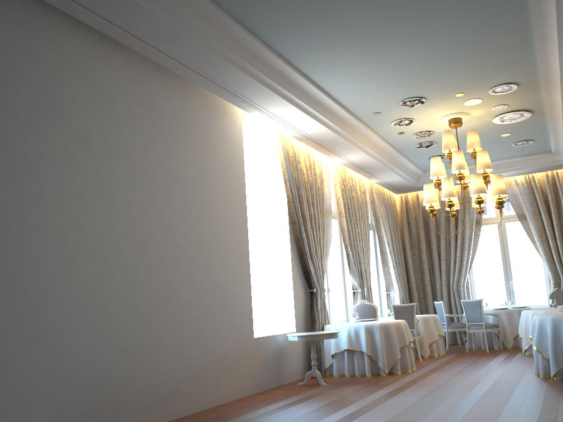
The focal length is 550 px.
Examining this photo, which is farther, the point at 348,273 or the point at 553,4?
the point at 348,273

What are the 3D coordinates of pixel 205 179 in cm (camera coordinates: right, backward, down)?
(-102, -739, -42)

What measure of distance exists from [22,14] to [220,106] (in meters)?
3.27

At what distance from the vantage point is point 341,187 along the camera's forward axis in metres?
11.7

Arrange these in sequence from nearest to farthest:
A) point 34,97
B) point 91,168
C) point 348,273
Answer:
point 34,97 → point 91,168 → point 348,273

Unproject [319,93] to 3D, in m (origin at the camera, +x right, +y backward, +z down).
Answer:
(0.57, -8.25, -1.74)

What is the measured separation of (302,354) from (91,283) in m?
4.72

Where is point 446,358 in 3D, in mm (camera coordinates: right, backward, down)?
(3236, -10835, 2894)

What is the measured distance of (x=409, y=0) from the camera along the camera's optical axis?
19.6ft

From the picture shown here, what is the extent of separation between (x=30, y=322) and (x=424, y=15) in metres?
5.17

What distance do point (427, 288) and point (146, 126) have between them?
10038 mm

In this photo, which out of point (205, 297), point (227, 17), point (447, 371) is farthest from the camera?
point (447, 371)

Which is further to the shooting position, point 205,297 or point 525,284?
point 525,284

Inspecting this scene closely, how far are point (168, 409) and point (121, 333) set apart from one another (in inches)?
44.3

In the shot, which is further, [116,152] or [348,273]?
[348,273]

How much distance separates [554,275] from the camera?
512 inches

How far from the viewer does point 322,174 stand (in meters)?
10.8

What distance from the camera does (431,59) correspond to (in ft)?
24.5

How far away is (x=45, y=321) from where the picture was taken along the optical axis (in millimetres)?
4847

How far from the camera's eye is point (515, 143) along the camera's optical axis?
1176 centimetres

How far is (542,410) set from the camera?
17.7 ft

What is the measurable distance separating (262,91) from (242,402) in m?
4.10

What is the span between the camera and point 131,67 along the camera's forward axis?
6.38m
